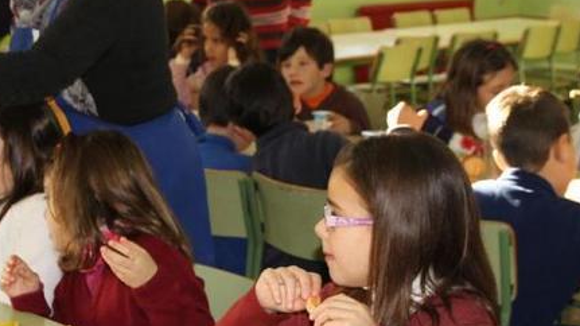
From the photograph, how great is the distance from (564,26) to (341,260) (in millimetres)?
9007

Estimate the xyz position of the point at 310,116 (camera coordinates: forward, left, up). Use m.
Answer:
(5.55, -0.10, 0.22)

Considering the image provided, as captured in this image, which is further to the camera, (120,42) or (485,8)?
(485,8)

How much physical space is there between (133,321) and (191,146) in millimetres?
862

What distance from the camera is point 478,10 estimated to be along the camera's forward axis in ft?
42.9

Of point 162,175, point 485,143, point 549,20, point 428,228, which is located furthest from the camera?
point 549,20

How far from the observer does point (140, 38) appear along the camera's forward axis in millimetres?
3096

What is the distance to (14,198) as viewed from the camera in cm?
305

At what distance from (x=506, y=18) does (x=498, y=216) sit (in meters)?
9.97

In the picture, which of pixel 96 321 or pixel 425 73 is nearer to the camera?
pixel 96 321

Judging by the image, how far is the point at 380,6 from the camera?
38.3 ft

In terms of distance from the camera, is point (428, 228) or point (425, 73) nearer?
point (428, 228)

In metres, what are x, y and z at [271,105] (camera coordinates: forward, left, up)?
(4.59, 0.08, 0.23)

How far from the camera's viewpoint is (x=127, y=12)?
301 centimetres

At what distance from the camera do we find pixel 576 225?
3470 millimetres

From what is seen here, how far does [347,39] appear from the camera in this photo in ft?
31.7

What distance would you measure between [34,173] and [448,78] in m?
2.50

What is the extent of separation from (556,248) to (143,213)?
1.39 m

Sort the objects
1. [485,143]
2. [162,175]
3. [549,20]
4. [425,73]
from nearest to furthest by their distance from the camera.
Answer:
[162,175], [485,143], [425,73], [549,20]

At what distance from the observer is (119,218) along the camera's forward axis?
272 cm

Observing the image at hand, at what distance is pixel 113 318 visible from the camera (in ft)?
8.81

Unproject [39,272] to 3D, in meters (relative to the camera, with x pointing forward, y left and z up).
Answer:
(2.95, 0.66, -0.29)

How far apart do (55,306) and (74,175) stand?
39cm
